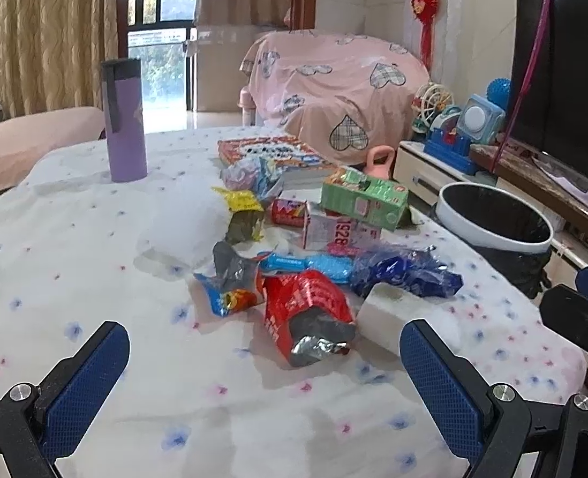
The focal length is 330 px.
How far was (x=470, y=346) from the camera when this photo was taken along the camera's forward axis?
0.249m

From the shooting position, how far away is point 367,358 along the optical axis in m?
0.238

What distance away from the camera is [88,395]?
0.229 feet

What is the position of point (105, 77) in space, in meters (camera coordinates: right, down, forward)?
(-0.264, -0.230, 0.373)

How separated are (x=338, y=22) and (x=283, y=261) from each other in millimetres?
2510

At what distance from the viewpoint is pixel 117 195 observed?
0.421 metres

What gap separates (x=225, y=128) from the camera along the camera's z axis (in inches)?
29.71

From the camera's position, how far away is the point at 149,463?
0.147 metres

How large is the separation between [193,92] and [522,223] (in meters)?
3.657

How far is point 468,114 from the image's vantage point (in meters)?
1.293

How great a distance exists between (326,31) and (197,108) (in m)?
1.927

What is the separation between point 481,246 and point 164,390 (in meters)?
0.390

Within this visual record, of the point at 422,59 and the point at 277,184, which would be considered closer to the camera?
the point at 277,184

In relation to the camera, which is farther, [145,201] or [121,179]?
[121,179]

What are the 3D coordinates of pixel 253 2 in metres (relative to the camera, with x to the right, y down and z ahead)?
(-0.384, -2.569, 2.922)

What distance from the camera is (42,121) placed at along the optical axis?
1.360 meters

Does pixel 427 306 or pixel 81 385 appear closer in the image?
pixel 81 385

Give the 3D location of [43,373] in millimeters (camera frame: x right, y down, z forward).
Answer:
(-180, 102, 176)

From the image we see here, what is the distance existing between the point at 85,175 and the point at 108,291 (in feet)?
1.044

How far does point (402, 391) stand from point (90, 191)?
47.2 cm

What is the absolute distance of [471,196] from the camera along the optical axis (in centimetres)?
52.6

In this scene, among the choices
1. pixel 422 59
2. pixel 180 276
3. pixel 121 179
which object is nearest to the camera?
pixel 180 276

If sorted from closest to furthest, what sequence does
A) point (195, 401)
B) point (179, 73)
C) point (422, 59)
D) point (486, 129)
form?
point (195, 401) → point (486, 129) → point (422, 59) → point (179, 73)
